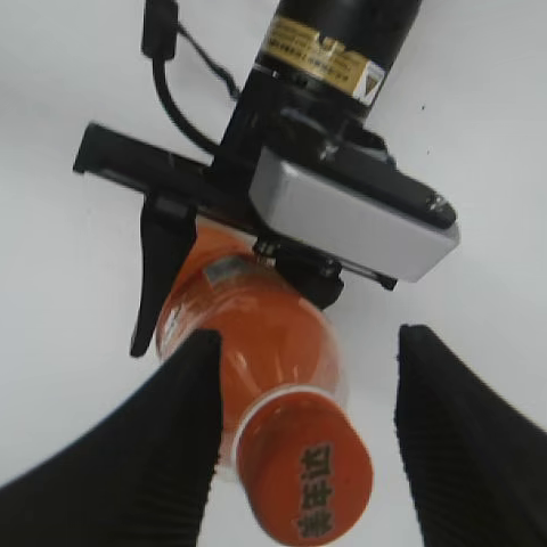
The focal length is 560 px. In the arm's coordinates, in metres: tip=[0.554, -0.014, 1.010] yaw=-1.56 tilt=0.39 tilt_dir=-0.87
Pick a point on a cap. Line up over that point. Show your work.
Cap: at (304, 466)
Spot straight below the gripper: (211, 254)
Error right in the image ≈ -0.005 m (measured parallel to the ground, though from here the point appears right of the landing spot)
Error up in the image ≈ -0.015 m
Image right, in the arm's axes = (cos(yaw), sin(yaw)) = (cos(-1.56), sin(-1.56)) = (0.011, -1.000)
Image up, in the arm's axes = (-sin(yaw), cos(yaw)) = (1.000, 0.011)
Move = error right · image right + error up · image up = -0.005 · (0.011, -1.000) + (-0.015) · (1.000, 0.011) = (-0.015, 0.005) m
Goal = tip + move = (0.554, -0.014) + (-0.015, 0.005) = (0.539, -0.009) m
Length of the move = √((-0.015)² + 0.005²) = 0.016 m
Lined up already (within 0.02 m)? 0.016 < 0.02, so yes
